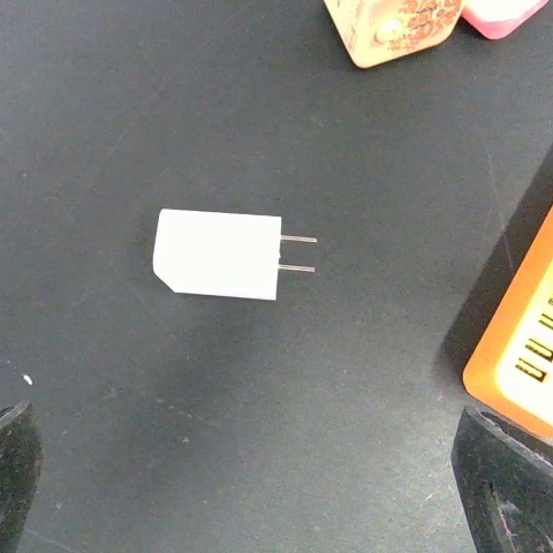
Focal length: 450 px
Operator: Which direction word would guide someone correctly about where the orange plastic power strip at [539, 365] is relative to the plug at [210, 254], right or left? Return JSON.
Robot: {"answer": "right"}
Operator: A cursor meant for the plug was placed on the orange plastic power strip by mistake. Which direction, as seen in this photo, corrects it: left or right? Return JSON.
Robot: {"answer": "left"}
